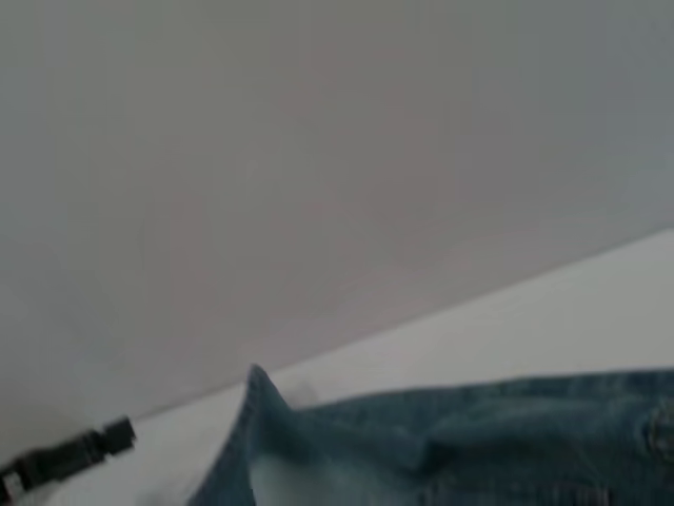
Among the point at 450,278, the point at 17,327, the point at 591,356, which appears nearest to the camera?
the point at 591,356

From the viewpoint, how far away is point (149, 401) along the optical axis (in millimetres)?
716

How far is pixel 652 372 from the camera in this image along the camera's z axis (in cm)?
31.3

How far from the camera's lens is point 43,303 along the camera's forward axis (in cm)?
64.7

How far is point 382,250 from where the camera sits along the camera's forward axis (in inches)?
18.31

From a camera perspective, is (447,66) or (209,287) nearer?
(447,66)

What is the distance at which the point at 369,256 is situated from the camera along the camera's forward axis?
472 millimetres

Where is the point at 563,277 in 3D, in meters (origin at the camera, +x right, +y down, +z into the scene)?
(0.145, 0.015, 0.423)

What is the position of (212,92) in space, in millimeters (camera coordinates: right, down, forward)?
(-86, -105, 416)

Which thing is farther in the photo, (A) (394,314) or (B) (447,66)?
(A) (394,314)

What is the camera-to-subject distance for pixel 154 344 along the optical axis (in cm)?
63.5

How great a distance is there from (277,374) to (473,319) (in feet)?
0.76

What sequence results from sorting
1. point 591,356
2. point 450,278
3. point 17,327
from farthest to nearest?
point 17,327
point 450,278
point 591,356

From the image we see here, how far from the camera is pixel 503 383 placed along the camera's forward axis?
0.38 metres

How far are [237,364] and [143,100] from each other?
27.8cm

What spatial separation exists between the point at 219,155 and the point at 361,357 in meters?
0.20

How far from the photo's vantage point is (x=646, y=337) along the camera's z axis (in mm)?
332

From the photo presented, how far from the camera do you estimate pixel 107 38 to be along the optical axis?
0.41 metres

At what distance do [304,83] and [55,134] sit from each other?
0.676ft

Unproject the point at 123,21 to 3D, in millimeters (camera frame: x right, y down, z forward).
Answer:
(-136, -144, 398)

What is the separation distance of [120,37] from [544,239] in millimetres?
302

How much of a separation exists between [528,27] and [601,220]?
13.3 centimetres
